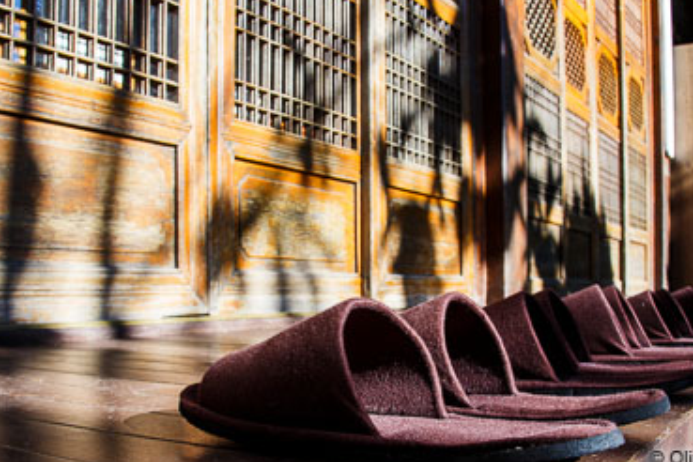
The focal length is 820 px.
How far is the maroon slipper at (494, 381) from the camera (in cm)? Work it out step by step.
Edges: (403, 309), (634, 422)
Actual span parallel to the image plane ≈ 37.3 cm
Span in the image = √((634 - 403)² + (422 - 309)²) = 257 px
Depth = focal length × actual span / span in the image = 820 × 37.3 / 257 = 119.0 cm
